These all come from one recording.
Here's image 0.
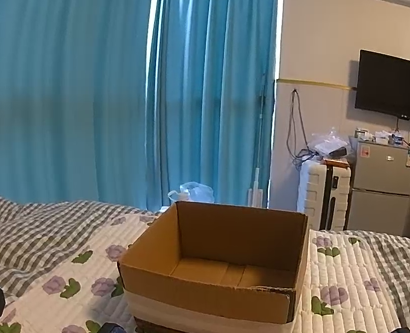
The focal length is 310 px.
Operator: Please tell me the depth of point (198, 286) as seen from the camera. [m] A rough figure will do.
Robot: 0.3 m
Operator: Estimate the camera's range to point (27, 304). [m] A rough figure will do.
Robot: 0.4 m
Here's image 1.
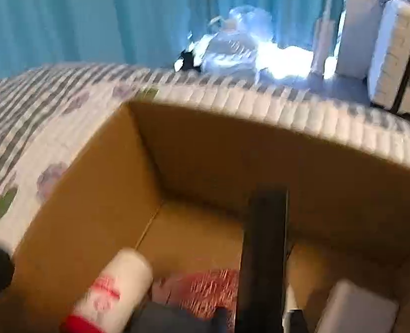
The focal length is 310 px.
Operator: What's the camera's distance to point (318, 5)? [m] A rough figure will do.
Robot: 1.6 m
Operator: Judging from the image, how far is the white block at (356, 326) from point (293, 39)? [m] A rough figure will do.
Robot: 2.0 m
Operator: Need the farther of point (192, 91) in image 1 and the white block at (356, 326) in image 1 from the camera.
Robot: Point (192, 91) in image 1
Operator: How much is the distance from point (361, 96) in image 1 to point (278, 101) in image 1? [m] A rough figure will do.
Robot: 1.6 m
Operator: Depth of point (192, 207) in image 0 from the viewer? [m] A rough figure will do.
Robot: 0.5 m
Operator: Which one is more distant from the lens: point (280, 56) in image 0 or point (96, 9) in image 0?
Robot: Point (280, 56) in image 0
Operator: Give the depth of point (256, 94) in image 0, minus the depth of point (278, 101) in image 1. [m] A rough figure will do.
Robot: 1.9 m
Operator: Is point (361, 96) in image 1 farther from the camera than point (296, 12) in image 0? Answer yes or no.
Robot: No
